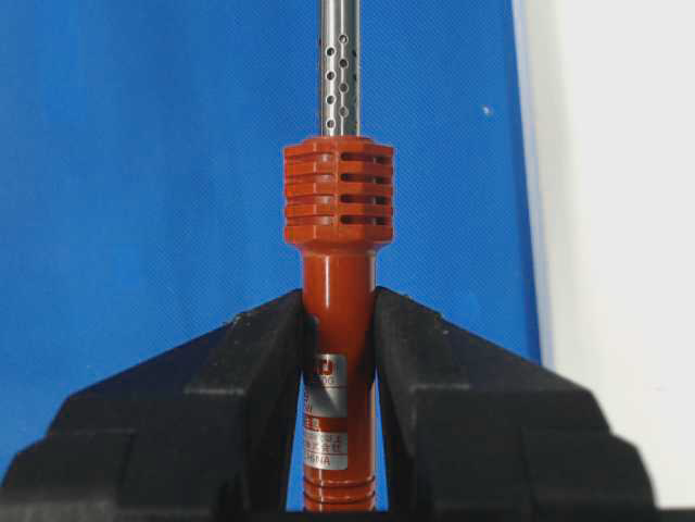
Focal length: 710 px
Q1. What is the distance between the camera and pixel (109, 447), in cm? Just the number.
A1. 7.3

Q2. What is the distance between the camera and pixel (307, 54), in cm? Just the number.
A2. 27.0

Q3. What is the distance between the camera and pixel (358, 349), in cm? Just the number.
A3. 15.2

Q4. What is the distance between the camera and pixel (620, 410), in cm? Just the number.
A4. 27.9

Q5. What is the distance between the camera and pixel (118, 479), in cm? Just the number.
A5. 7.0

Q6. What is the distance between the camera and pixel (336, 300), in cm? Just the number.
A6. 15.1

